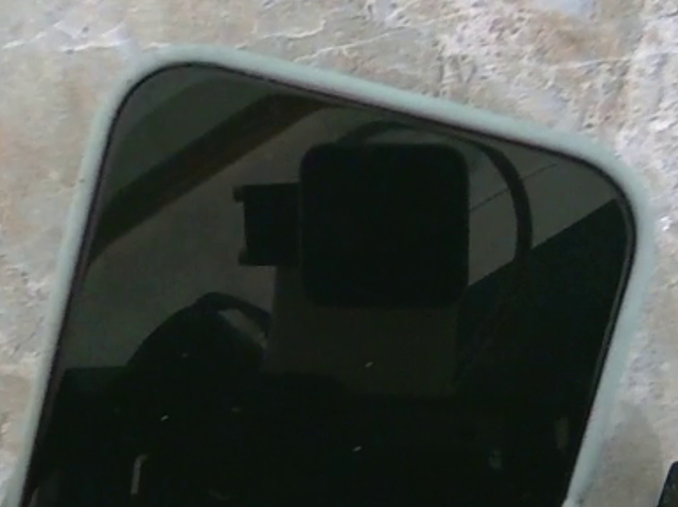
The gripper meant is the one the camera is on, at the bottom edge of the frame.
Required end-effector translation to the pale green phone case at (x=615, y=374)? 4.1 centimetres to the right, 1.5 centimetres up and 0.9 centimetres forward
Along the direction of approach, how far does the dark-screened phone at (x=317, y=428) lie ahead of the tips? 0.7 centimetres
What's the image-vertical offset of the dark-screened phone from the gripper's line in the wrist camera? 0.8 centimetres up
